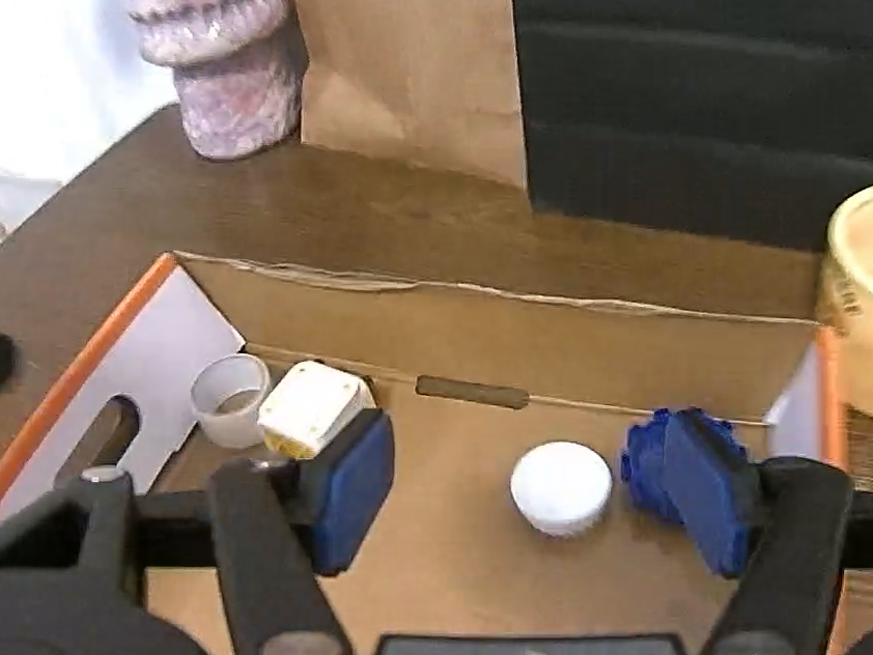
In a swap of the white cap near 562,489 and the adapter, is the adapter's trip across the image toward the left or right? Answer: right
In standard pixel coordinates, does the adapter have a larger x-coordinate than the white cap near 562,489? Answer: no
